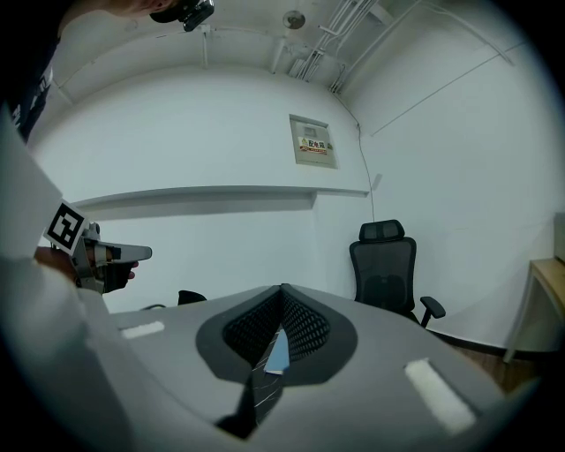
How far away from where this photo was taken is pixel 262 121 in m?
0.940

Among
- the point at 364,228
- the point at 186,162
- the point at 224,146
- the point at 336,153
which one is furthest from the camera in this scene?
the point at 336,153

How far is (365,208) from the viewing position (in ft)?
4.179

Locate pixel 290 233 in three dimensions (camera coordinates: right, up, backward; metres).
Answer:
(0.058, -0.087, -1.077)

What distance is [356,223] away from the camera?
1205 mm

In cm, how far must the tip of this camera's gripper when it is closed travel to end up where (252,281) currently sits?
93.7

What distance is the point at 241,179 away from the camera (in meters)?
0.838

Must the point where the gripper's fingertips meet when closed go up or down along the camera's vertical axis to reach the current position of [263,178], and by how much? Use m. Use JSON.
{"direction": "up", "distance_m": 0.357}

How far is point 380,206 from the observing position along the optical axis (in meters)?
1.224

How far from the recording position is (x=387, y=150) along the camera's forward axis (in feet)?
3.405

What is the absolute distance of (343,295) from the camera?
3.531ft

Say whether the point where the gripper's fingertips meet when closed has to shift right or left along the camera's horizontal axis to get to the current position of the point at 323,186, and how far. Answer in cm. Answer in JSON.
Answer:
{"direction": "right", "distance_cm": 33.1}

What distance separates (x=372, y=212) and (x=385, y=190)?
10.87 inches

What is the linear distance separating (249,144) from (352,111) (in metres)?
1.472

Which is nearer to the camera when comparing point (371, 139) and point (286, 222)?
point (286, 222)

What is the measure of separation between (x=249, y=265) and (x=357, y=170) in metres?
1.353

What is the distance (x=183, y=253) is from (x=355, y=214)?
1495 millimetres

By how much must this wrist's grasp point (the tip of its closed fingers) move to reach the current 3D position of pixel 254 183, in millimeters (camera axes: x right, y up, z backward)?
(-188, 319, -756)

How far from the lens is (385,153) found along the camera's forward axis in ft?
3.516

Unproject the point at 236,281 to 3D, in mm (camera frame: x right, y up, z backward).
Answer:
(-346, -424, -893)

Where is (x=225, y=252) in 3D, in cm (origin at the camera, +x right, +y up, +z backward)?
(-41.4, -20.8, -89.4)

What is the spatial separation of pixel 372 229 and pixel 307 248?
1.865ft

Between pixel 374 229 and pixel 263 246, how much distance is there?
2.980ft

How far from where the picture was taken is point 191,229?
2.715 ft

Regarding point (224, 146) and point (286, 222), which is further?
point (286, 222)

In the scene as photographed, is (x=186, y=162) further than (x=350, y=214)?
No

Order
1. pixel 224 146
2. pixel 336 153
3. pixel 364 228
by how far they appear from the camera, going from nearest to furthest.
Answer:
pixel 224 146, pixel 364 228, pixel 336 153
